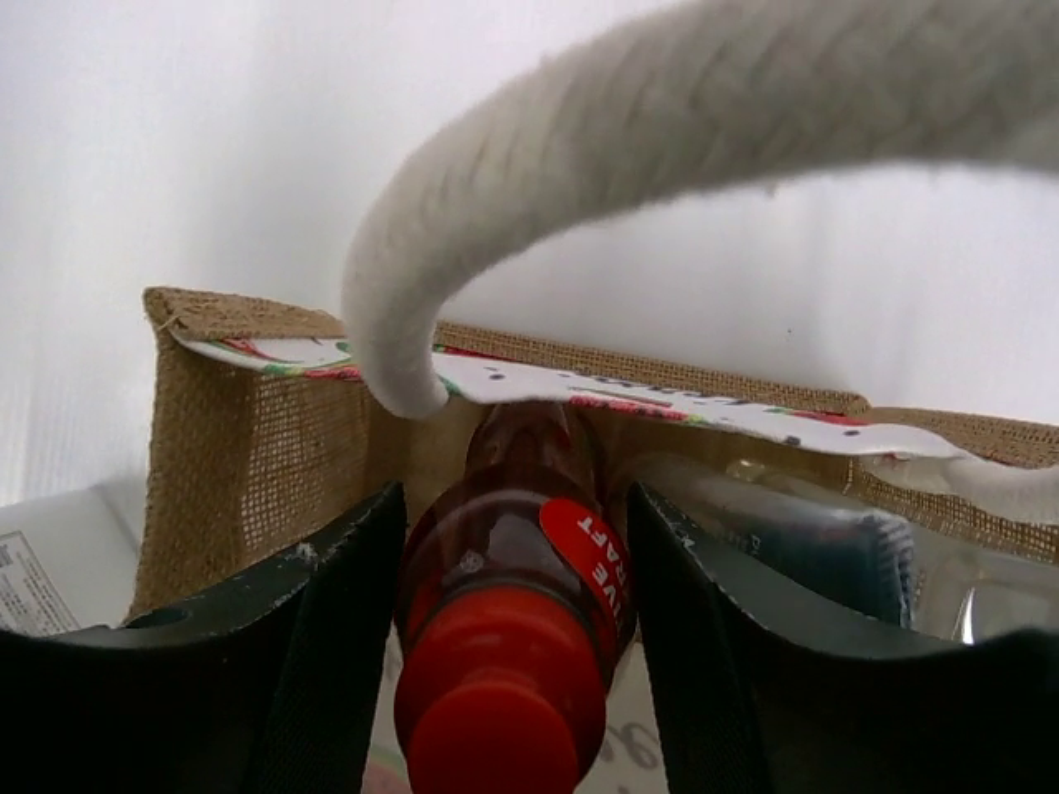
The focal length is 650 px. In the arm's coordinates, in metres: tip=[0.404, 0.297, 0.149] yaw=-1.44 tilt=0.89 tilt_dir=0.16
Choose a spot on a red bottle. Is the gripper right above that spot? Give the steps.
Red bottle: pixel (517, 621)
Where the gripper would land: (513, 490)
Error right in the image: about 0.004 m
Error up in the image: about -0.010 m
Image right, in the arm's axes = (cos(yaw), sin(yaw)) = (cos(-1.44), sin(-1.44)) = (0.130, -0.991)
Image up, in the arm's axes = (-sin(yaw), cos(yaw)) = (0.991, 0.130)
Move = error right * image right + error up * image up = 0.004 * (0.130, -0.991) + (-0.010) * (0.991, 0.130) = (-0.009, -0.005) m
Target = tip + move = (0.404, 0.297) + (-0.009, -0.005) = (0.395, 0.292) m
Distance to move = sqrt((-0.009)^2 + (-0.005)^2) = 0.010 m
Lined up (within 0.02 m)? 0.010 < 0.02, so yes
